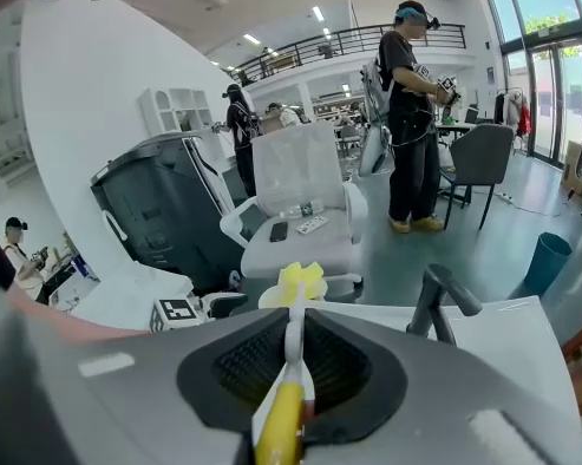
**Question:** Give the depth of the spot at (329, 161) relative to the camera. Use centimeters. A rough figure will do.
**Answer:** 78

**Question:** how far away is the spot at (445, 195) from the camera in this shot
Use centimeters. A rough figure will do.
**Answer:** 149

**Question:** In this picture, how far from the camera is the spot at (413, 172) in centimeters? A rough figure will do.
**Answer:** 98

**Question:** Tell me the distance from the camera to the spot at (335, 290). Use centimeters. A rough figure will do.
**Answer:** 98

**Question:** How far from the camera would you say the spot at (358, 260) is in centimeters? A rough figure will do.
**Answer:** 114

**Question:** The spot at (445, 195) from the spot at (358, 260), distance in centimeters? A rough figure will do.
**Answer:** 137

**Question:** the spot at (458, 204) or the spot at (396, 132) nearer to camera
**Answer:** spot at (396, 132)

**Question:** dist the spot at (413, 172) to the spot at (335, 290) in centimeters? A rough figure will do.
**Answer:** 90

